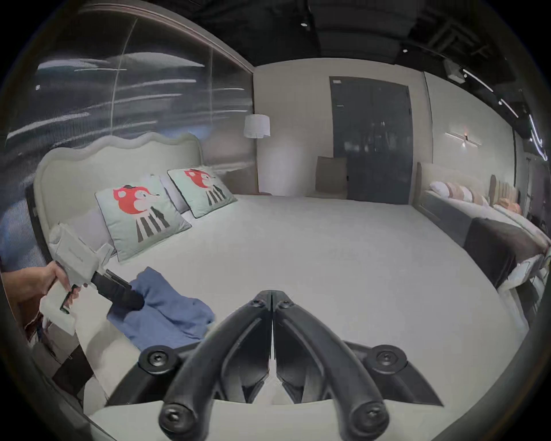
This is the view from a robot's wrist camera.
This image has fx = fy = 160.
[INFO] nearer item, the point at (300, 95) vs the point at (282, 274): The point at (282, 274).
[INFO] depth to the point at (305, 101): 2.23 m.
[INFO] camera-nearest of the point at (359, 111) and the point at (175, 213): The point at (175, 213).
